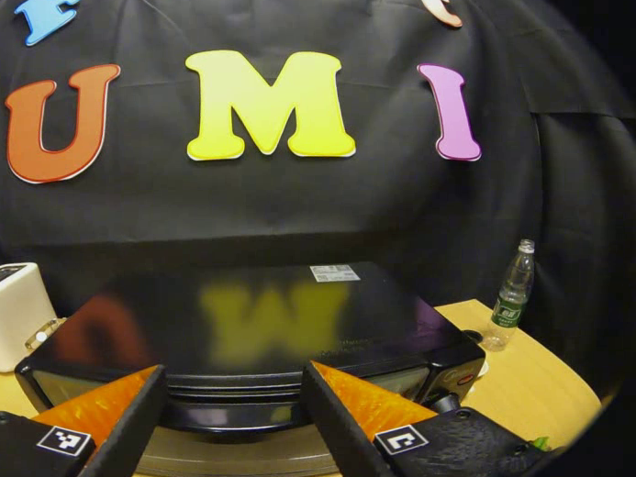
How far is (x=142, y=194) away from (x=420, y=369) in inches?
20.07

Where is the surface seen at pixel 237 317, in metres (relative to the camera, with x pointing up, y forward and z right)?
(-0.065, 0.197, -0.056)

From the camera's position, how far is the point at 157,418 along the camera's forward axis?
0.314 feet

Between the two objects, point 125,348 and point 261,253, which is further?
point 261,253

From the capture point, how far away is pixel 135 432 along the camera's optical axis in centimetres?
7.0

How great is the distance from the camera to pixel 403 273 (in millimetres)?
646

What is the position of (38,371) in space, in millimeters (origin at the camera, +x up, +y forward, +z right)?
(-94, 96, -160)

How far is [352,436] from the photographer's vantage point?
7.6 centimetres

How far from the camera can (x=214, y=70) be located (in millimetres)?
462

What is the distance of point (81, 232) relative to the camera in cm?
41.8

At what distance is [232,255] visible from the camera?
0.517 meters

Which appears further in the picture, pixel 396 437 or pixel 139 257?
pixel 139 257

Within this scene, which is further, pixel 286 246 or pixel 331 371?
pixel 286 246

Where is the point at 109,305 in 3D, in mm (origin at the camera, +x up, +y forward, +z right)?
(-65, 191, -169)

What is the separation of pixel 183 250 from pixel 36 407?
41.3 centimetres

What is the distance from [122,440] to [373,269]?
28.1cm

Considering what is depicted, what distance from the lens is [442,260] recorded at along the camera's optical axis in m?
0.678

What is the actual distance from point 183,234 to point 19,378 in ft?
1.363

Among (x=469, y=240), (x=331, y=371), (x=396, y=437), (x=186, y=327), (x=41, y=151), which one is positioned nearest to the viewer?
(x=396, y=437)

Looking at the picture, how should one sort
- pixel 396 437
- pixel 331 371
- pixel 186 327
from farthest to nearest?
pixel 186 327 → pixel 331 371 → pixel 396 437

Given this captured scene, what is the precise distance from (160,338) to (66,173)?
1.595 ft

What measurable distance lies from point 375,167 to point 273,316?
0.461 metres

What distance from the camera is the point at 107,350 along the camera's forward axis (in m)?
0.135
